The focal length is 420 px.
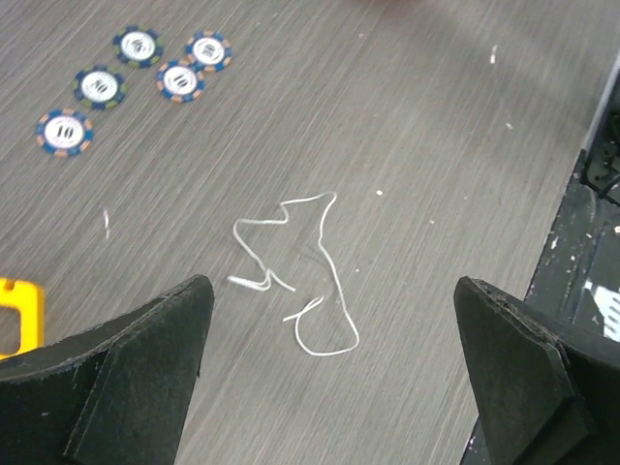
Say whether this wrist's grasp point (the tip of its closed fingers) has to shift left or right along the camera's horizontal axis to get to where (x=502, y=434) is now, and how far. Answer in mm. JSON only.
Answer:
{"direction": "right", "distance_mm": 39}

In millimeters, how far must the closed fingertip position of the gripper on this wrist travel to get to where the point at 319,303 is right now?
230

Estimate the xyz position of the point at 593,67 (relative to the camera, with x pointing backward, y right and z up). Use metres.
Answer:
(-0.510, 0.369, 0.216)

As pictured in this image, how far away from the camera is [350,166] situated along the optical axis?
408 millimetres

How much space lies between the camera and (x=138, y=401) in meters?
0.096

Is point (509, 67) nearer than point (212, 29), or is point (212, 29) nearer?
point (212, 29)

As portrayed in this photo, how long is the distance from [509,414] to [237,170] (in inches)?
12.68

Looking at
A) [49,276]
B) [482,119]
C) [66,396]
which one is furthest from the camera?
[482,119]

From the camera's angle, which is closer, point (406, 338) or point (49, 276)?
point (49, 276)

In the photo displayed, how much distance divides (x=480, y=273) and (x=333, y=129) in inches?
8.19

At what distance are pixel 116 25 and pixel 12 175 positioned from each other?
0.158 m

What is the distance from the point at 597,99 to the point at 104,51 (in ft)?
1.831

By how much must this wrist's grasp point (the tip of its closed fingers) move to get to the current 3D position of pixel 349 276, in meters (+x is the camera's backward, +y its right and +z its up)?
(-0.237, 0.026, -0.022)

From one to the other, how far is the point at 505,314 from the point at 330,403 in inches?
11.37

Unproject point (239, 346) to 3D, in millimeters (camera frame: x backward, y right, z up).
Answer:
(-354, -57, -95)

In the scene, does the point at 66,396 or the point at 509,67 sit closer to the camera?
the point at 66,396

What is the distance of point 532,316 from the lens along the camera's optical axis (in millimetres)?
98

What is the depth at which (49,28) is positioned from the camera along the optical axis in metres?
0.373

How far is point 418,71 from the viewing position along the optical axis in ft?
1.467

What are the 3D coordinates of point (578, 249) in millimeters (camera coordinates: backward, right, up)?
(-446, 305, -19)

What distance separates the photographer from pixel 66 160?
1.166 feet

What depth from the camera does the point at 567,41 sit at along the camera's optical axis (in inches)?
20.00

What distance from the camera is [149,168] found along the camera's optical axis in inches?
14.48

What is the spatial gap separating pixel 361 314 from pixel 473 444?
0.533ft

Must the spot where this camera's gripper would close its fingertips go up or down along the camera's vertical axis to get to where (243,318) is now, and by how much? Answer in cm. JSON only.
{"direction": "down", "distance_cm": 5.4}

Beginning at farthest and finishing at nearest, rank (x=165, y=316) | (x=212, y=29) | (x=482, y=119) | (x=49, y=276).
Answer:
(x=482, y=119), (x=212, y=29), (x=49, y=276), (x=165, y=316)

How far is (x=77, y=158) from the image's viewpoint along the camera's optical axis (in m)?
0.358
